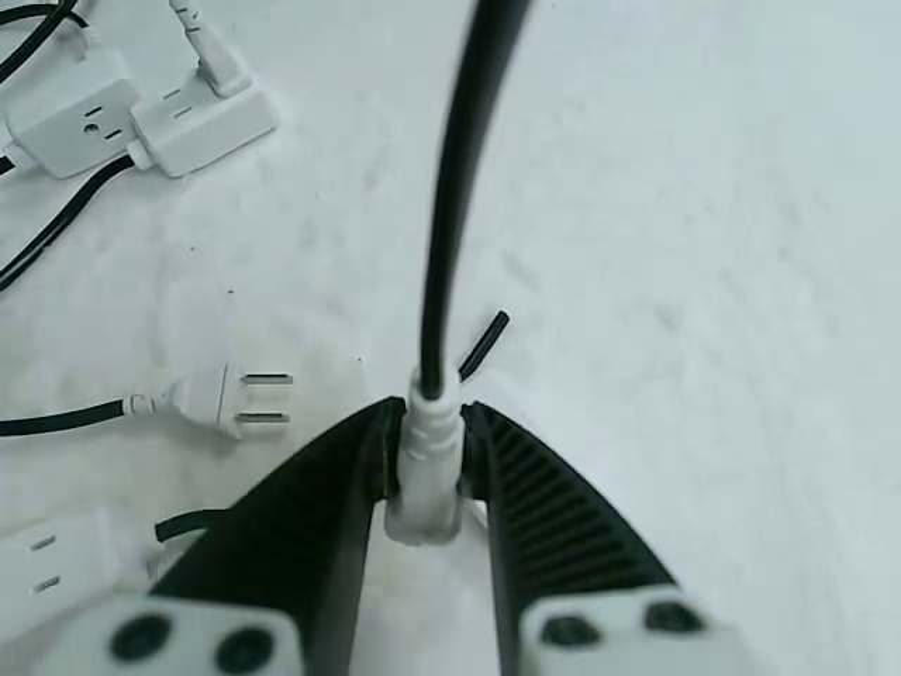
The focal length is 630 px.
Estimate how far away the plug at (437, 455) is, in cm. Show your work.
Actual size ~ 1.3 cm
Edge pixels: (399, 450), (462, 459)
Size in pixels = sqrt((462 - 399)**2 + (459 - 450)**2) = 64 px
Depth = focal length * actual size / size in pixels = 630 * 1.3 / 64 = 12.8 cm
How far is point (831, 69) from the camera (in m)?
0.23
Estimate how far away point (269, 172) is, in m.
0.24
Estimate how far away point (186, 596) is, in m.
0.08
